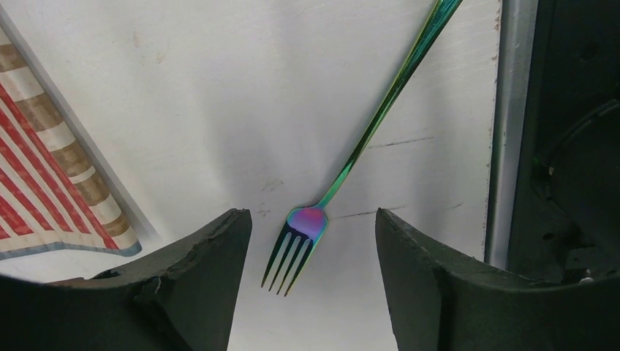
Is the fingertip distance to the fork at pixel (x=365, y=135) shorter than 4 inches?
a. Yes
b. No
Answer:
a.
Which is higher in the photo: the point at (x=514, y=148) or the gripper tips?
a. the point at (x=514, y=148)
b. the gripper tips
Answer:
a.
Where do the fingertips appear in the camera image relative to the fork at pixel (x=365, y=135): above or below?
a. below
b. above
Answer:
a.
